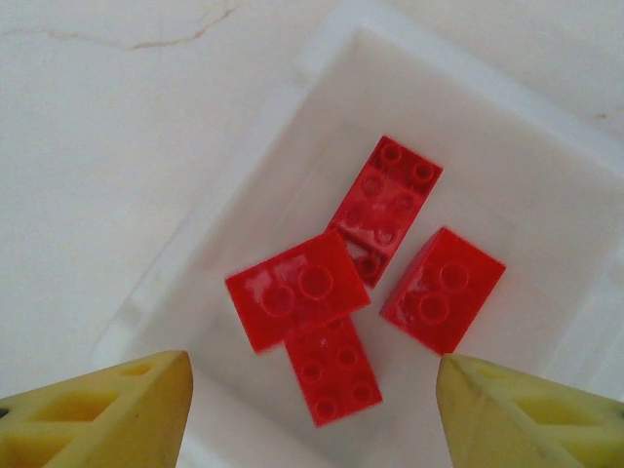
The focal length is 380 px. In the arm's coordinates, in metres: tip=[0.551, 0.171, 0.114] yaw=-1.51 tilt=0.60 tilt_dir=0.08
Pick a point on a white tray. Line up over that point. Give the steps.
White tray: at (529, 187)
Where the gripper would land: (316, 335)
Gap right in the picture ≈ 0.084 m
Gap up in the picture ≈ 0.059 m
Picture right, in the arm's axes = (cos(yaw), sin(yaw)) = (cos(-1.51), sin(-1.51)) = (0.061, -0.998)
Picture up, in the arm's axes = (-sin(yaw), cos(yaw)) = (0.998, 0.061)
Move = gap right × picture right + gap up × picture up = 0.084 × (0.061, -0.998) + 0.059 × (0.998, 0.061) = (0.064, -0.080) m
Goal = tip + move = (0.551, 0.171) + (0.064, -0.080) = (0.615, 0.091) m
Length of the move = √(0.064² + (-0.080)²) = 0.102 m
Lined up before the move (within 0.02 m)? 0.102 ≥ 0.02, so no
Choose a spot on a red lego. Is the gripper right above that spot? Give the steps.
Red lego: at (441, 292)
Where the gripper would land: (316, 335)
Gap right in the picture ≈ 0.051 m
Gap up in the picture ≈ 0.018 m
Picture right, in the arm's axes = (cos(yaw), sin(yaw)) = (cos(-1.51), sin(-1.51)) = (0.061, -0.998)
Picture up, in the arm's axes = (-sin(yaw), cos(yaw)) = (0.998, 0.061)
Move = gap right × picture right + gap up × picture up = 0.051 × (0.061, -0.998) + 0.018 × (0.998, 0.061) = (0.021, -0.050) m
Goal = tip + move = (0.551, 0.171) + (0.021, -0.050) = (0.572, 0.121) m
Length of the move = √(0.021² + (-0.050)²) = 0.054 m
Lined up (within 0.02 m)? 0.054 ≥ 0.02, so no
